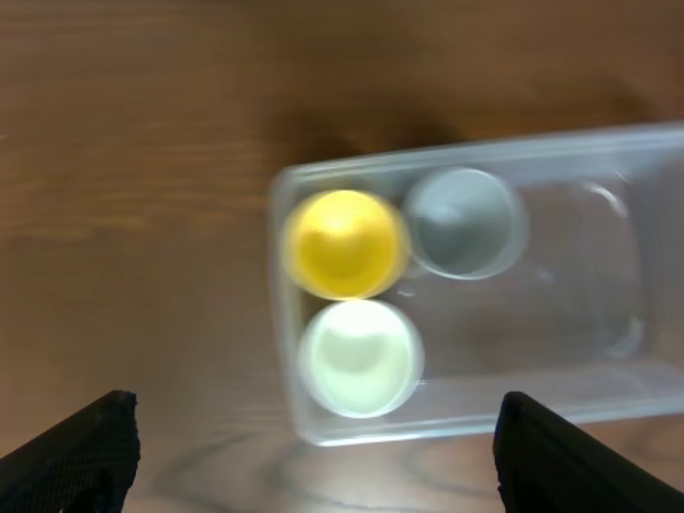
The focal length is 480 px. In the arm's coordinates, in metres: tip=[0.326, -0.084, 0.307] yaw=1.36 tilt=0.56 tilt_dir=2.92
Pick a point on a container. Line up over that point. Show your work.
Container: pixel (619, 327)
Where the gripper would land: (305, 339)
Error right in the picture ≈ 0.272 m
Error up in the picture ≈ 0.005 m
Picture right, in the arm's axes = (cos(yaw), sin(yaw)) = (cos(1.36), sin(1.36)) = (0.209, 0.978)
Picture up, in the arm's axes = (-sin(yaw), cos(yaw)) = (-0.978, 0.209)
Move = error right × picture right + error up × picture up = 0.272 × (0.209, 0.978) + 0.005 × (-0.978, 0.209) = (0.052, 0.267) m
New position = tip + move = (0.326, -0.084) + (0.052, 0.267) = (0.378, 0.183) m
Length of the move = √(0.052² + 0.267²) = 0.272 m
Lined up before the move (within 0.02 m)? 0.272 ≥ 0.02, so no
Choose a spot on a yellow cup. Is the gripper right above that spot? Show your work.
Yellow cup: pixel (343, 232)
Where the gripper would land: (305, 339)
Error right in the picture ≈ 0.025 m
Error up in the picture ≈ 0.072 m
Picture right, in the arm's axes = (cos(yaw), sin(yaw)) = (cos(1.36), sin(1.36)) = (0.209, 0.978)
Picture up, in the arm's axes = (-sin(yaw), cos(yaw)) = (-0.978, 0.209)
Move = error right × picture right + error up × picture up = 0.025 × (0.209, 0.978) + 0.072 × (-0.978, 0.209) = (-0.065, 0.039) m
New position = tip + move = (0.326, -0.084) + (-0.065, 0.039) = (0.261, -0.045) m
Length of the move = √((-0.065)² + 0.039²) = 0.076 m
Lined up (within 0.02 m)? 0.076 ≥ 0.02, so no
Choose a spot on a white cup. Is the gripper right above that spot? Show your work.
White cup: pixel (359, 348)
Where the gripper would land: (305, 339)
Error right in the picture ≈ 0.036 m
Error up in the picture ≈ -0.008 m
Picture right, in the arm's axes = (cos(yaw), sin(yaw)) = (cos(1.36), sin(1.36)) = (0.209, 0.978)
Picture up, in the arm's axes = (-sin(yaw), cos(yaw)) = (-0.978, 0.209)
Move = error right × picture right + error up × picture up = 0.036 × (0.209, 0.978) + (-0.008) × (-0.978, 0.209) = (0.015, 0.034) m
New position = tip + move = (0.326, -0.084) + (0.015, 0.034) = (0.341, -0.050) m
Length of the move = √(0.015² + 0.034²) = 0.037 m
Lined up (within 0.02 m)? 0.037 ≥ 0.02, so no
